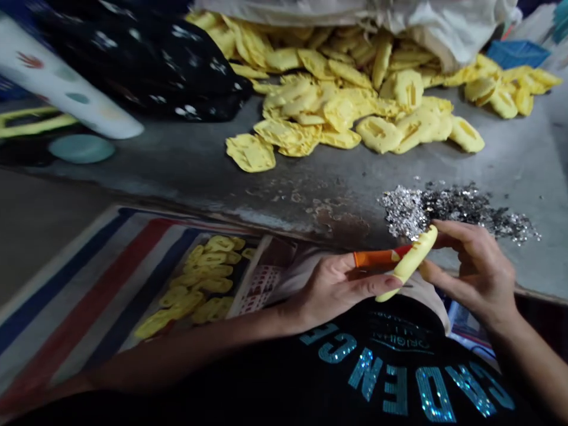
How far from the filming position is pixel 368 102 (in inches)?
15.92

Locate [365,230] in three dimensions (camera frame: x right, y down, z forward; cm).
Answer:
(12.4, 3.9, 28.5)

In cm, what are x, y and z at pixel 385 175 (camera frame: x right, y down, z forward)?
(18.6, -9.6, 32.7)

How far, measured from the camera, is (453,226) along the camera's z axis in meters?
0.140

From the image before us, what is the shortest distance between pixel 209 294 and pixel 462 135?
1.191 metres

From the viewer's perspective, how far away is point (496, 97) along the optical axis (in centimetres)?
31.8

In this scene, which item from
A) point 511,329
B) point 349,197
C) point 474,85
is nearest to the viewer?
point 511,329

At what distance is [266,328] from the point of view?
20.5cm

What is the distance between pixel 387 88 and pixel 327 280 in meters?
0.580

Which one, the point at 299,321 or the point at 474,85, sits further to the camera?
the point at 474,85

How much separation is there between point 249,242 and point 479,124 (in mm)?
1069

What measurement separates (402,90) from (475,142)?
0.238 m

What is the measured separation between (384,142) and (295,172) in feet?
0.626

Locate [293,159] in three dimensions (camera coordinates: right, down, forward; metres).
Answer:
(0.018, -0.134, 0.388)

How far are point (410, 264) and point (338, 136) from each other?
0.355 m

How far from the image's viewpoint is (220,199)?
14.99 inches

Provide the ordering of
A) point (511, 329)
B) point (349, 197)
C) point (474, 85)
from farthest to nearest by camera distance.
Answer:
point (474, 85) > point (349, 197) > point (511, 329)

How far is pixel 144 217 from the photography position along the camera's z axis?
90.6 cm

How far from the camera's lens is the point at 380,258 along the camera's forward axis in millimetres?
179

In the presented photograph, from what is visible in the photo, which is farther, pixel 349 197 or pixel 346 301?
pixel 349 197

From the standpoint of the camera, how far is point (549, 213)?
205 mm

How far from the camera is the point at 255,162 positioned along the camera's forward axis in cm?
39.1
